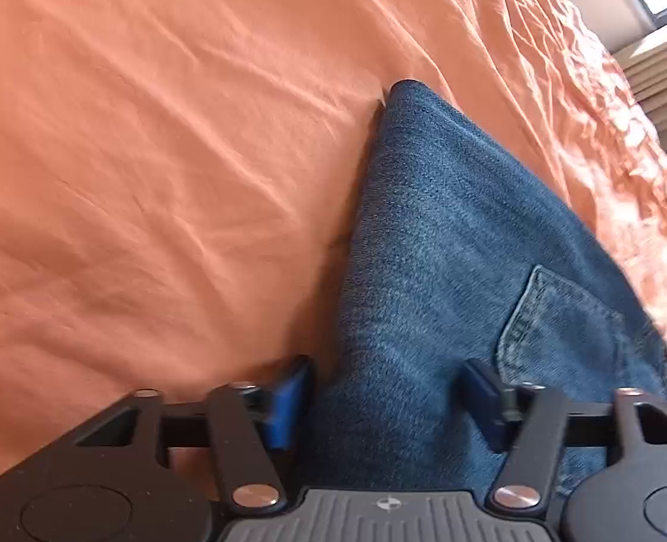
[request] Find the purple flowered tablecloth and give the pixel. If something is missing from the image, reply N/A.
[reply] N/A
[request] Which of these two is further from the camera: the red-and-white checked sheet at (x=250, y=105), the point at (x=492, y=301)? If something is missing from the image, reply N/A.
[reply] N/A
[request] Is the point at (x=459, y=38) set back farther from the camera than the point at (x=131, y=298)?
[reply] Yes.
[request] Point to an orange bed sheet. If something is missing from the image, reply N/A.
[reply] (x=118, y=102)
